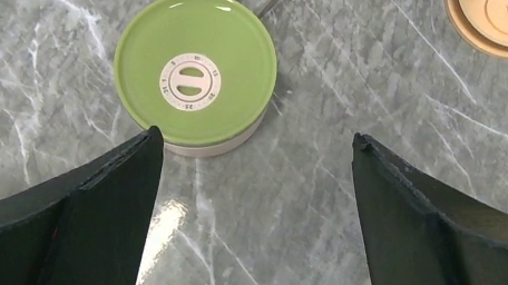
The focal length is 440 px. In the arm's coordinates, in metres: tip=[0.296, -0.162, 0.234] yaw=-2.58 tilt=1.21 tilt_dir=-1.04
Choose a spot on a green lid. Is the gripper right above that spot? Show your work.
Green lid: pixel (194, 59)
Going straight down, the gripper lands at: (246, 198)
Error right in the image: about -0.041 m
Error up in the image: about 0.092 m
Image right, in the arm's axes = (cos(yaw), sin(yaw)) = (cos(-2.58), sin(-2.58)) = (-0.846, -0.533)
Image up, in the arm's axes = (-sin(yaw), cos(yaw)) = (0.533, -0.846)
Move = error right * image right + error up * image up = -0.041 * (-0.846, -0.533) + 0.092 * (0.533, -0.846) = (0.084, -0.056) m
Target = tip + move = (0.296, -0.162) + (0.084, -0.056) = (0.380, -0.218) m
Distance to move = sqrt(0.084^2 + (-0.056)^2) = 0.101 m
Lined up (within 0.02 m)? 0.101 >= 0.02, so no
